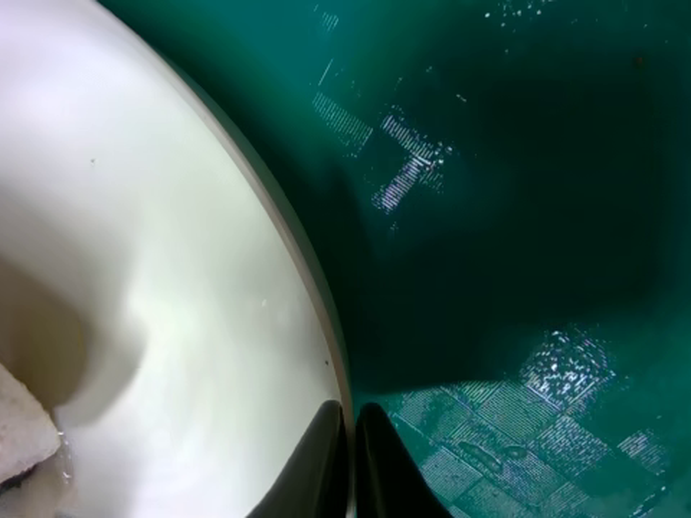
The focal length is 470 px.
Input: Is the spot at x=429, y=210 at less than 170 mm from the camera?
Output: Yes.
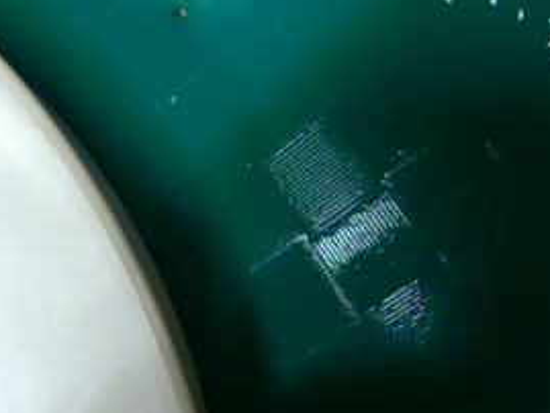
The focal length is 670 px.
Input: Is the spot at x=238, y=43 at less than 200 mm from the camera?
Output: Yes.
